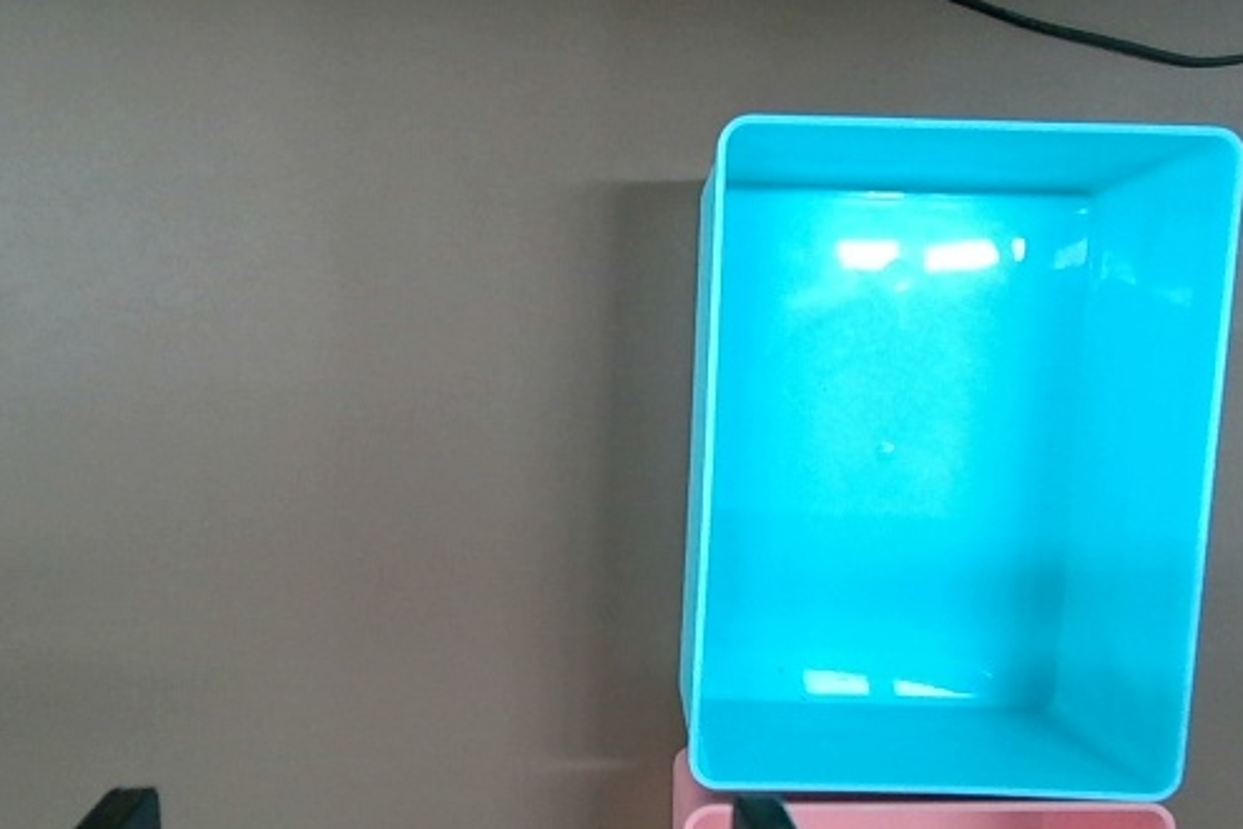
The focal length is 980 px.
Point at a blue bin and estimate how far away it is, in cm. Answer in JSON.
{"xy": [960, 320], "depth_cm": 55.2}
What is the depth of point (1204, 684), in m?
0.569
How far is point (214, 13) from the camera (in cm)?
54.0
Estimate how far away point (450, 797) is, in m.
0.582
